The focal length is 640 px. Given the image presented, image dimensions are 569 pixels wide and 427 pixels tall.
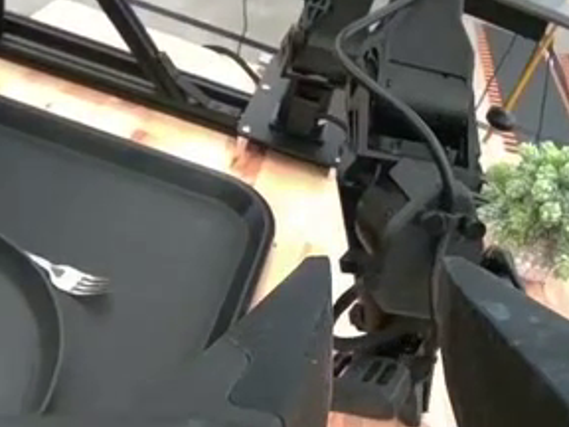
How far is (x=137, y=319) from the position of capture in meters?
0.500

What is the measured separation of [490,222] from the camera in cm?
62.1

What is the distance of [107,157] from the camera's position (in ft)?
2.075

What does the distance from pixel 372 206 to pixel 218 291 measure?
22.9cm

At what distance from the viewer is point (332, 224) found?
0.651 metres

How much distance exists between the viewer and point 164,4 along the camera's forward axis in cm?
286.3

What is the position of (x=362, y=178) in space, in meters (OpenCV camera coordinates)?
(0.047, -0.021, 0.377)

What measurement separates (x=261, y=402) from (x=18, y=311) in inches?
18.00

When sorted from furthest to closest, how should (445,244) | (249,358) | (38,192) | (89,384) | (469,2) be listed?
(469,2) → (38,192) → (89,384) → (445,244) → (249,358)

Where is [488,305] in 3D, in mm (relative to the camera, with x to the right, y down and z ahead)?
(27, 12, 83)

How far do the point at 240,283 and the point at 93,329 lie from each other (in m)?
0.121

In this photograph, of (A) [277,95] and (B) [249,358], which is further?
(A) [277,95]

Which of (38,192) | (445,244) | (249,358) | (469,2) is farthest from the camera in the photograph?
(469,2)

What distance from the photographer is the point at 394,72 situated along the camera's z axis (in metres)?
0.376

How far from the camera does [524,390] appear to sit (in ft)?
0.222

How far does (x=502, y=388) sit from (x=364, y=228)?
0.277 metres

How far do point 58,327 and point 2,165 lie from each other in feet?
0.668

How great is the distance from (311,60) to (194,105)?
0.151 meters

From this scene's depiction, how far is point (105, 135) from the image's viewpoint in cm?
63.5

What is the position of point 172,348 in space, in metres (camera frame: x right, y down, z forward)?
(-0.081, 0.099, 0.486)

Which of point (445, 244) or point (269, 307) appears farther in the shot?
point (445, 244)

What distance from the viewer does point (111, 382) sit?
45.2 cm

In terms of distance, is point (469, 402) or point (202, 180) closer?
point (469, 402)
